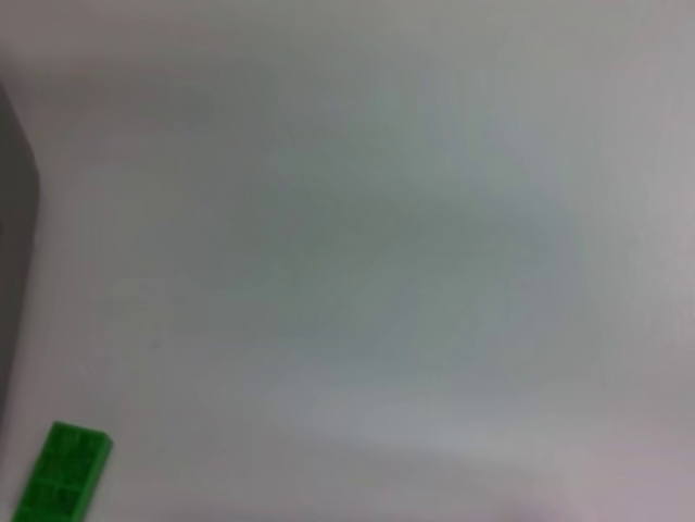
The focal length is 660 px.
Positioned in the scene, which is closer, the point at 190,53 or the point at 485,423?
the point at 485,423

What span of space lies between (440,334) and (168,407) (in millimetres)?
89

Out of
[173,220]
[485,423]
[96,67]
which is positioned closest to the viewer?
[485,423]

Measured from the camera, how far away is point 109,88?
0.854ft

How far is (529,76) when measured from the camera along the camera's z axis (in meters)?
0.278

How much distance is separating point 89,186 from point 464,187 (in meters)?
0.136

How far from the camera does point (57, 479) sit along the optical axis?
18.2 cm

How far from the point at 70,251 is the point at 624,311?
189 mm

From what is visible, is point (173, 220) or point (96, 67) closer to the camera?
point (173, 220)

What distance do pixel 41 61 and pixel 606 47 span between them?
0.770 ft

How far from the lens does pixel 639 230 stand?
9.61 inches

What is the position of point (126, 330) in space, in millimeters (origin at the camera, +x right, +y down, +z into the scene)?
(-69, 21, 214)

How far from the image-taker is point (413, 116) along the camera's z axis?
0.865 ft

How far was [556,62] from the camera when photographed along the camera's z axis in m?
0.282

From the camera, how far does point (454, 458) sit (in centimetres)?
20.1

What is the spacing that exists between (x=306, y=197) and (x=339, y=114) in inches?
1.63

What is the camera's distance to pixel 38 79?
26.0cm

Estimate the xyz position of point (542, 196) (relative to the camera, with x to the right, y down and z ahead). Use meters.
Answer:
(0.076, -0.026, 0.249)

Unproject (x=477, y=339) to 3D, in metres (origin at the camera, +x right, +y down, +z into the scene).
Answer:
(0.045, 0.025, 0.219)

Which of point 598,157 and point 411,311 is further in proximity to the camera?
point 598,157

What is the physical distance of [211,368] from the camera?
210mm

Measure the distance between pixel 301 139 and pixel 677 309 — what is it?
0.483 ft

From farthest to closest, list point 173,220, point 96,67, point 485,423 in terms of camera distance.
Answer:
point 96,67
point 173,220
point 485,423
